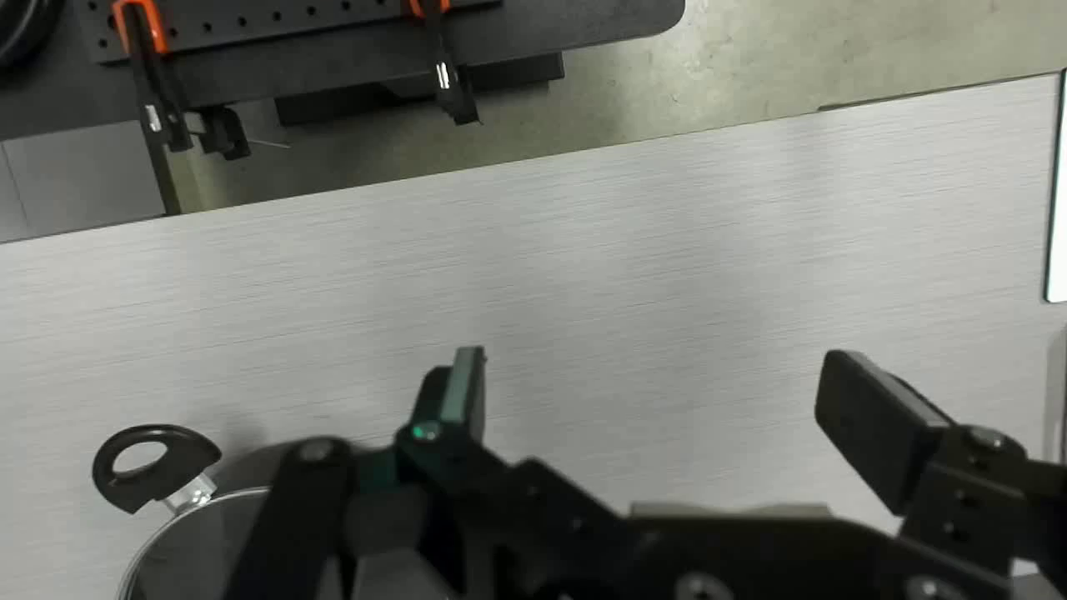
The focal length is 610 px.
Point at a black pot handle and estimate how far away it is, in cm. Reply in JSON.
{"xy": [180, 469], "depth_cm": 43.5}
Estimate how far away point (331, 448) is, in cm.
10.7
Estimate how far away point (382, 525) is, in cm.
11.2
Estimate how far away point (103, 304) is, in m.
0.514
